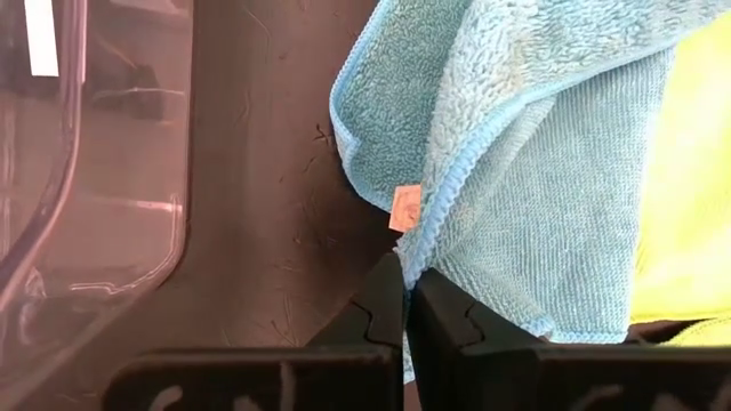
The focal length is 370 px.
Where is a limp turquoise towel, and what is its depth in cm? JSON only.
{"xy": [496, 98], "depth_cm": 11.2}
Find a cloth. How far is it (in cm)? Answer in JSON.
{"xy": [681, 285], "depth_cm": 17.2}
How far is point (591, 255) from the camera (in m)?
0.145
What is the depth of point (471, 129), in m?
0.109
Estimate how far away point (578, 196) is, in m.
0.146
